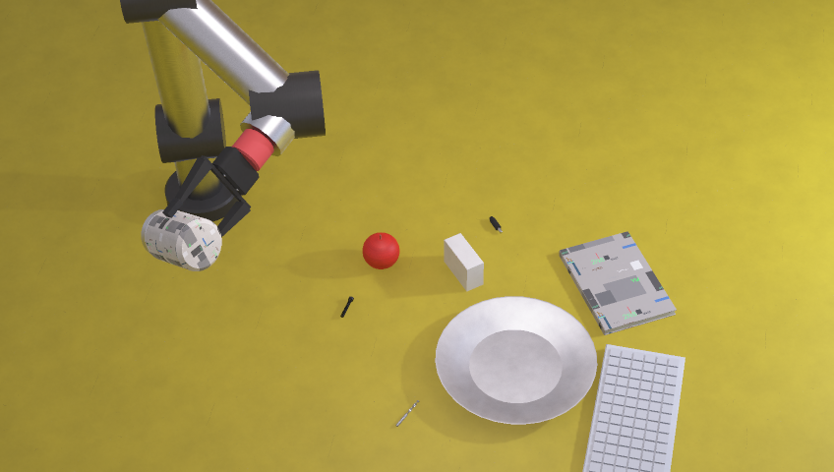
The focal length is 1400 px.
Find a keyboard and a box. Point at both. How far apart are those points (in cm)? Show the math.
Keyboard: pixel (634, 412), depth: about 220.7 cm
Box: pixel (463, 262), depth: about 237.1 cm
Gap across the image: about 35.3 cm
Depth gap = 237.1 - 220.7 = 16.4 cm
Total distance = sqrt(gap across the image^2 + depth gap^2) = sqrt(35.3^2 + 16.4^2) = 38.9 cm
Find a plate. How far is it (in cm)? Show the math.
Position in the image: (515, 360)
Edges: (436, 360), (596, 360)
Apparent span = 596 - 436 = 160 px
True span: about 26.0 cm
Distance from the camera = focal length * true span / apparent span = 1400 * 26.0 / 160 = 227.5 cm
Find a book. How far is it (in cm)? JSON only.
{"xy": [617, 283], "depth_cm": 239.1}
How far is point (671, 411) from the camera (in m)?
2.20
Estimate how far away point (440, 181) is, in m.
2.59
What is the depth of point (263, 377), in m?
2.29
